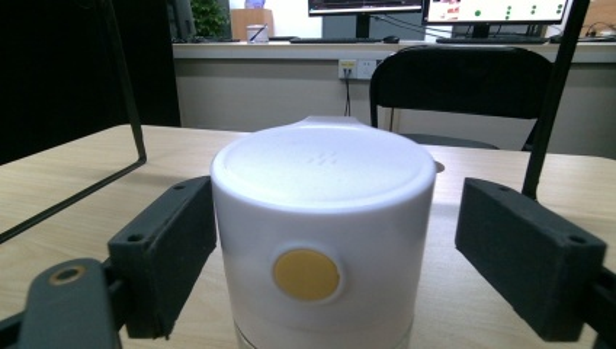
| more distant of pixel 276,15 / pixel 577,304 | pixel 276,15 |
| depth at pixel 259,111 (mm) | 1621 |
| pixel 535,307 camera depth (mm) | 69 |
